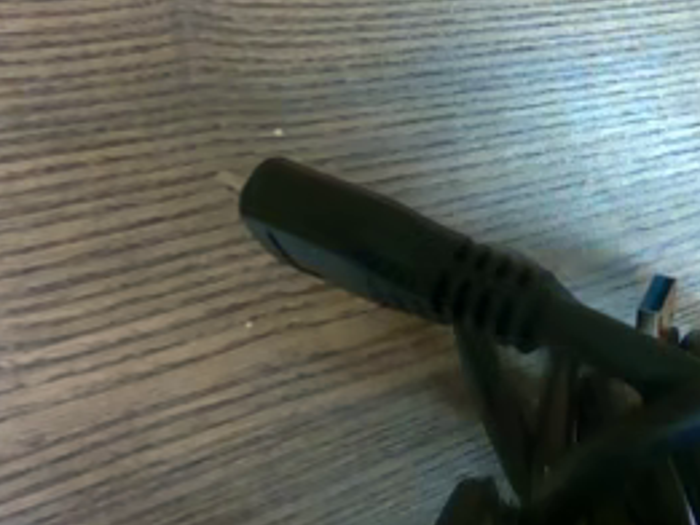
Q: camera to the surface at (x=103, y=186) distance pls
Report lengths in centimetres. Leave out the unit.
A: 14.3
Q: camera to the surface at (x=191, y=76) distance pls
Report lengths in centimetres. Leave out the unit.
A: 14.7
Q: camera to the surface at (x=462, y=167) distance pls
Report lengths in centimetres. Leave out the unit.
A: 17.0
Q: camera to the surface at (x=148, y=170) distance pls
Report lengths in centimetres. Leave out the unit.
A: 14.6
